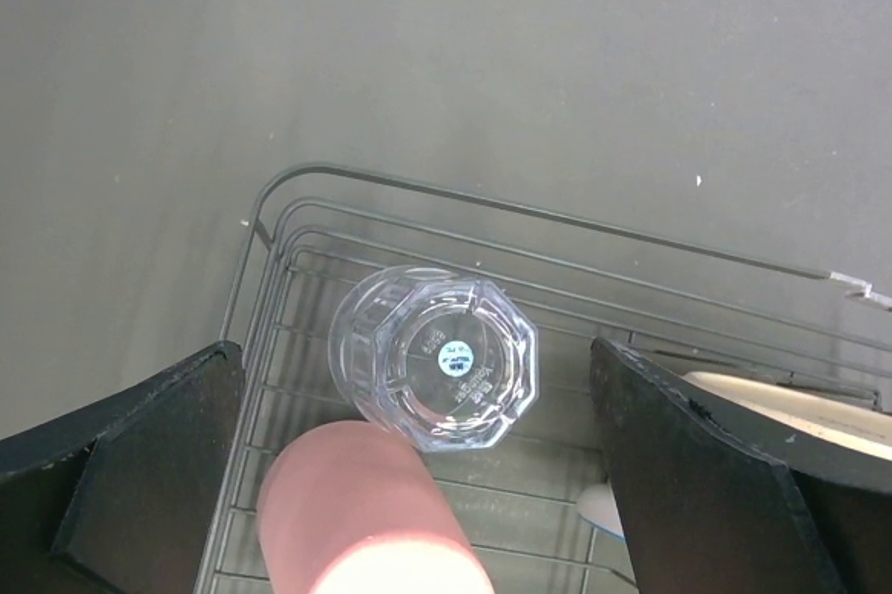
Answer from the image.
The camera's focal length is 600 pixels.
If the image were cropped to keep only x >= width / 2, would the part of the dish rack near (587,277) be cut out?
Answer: No
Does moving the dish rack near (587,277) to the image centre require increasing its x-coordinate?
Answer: No
